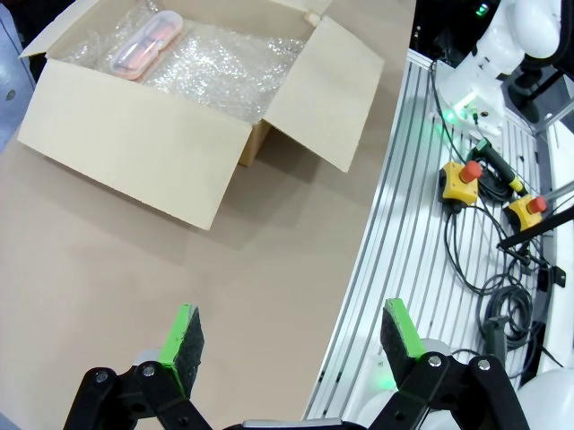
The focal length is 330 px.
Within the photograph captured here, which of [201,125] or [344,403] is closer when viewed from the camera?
[201,125]

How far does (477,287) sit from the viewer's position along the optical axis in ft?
2.003

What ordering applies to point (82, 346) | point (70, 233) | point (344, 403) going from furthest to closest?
point (344, 403), point (70, 233), point (82, 346)

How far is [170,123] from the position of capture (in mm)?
348

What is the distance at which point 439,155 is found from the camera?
70.7 centimetres

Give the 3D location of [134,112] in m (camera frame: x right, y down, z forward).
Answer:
(-0.181, -0.129, 0.346)

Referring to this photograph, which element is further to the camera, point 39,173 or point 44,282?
point 39,173

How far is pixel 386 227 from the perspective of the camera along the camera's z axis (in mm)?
617

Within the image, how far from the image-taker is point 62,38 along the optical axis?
0.364 metres

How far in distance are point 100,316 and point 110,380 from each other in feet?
1.056

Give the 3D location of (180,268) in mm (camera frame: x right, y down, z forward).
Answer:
(-130, 60, 384)

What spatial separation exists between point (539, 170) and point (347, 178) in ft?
2.514

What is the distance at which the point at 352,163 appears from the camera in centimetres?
47.4

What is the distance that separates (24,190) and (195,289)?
30.8 centimetres

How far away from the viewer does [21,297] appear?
0.327m

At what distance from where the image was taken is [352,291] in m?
0.564

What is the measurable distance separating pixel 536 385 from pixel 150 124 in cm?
66.4

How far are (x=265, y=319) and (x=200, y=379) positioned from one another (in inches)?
4.32

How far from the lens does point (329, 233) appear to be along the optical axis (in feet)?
1.420

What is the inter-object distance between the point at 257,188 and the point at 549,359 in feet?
2.526

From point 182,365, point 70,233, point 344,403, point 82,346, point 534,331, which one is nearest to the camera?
point 182,365

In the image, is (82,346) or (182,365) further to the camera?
(82,346)

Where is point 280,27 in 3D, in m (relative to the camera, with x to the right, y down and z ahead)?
(-0.010, -0.325, 0.483)
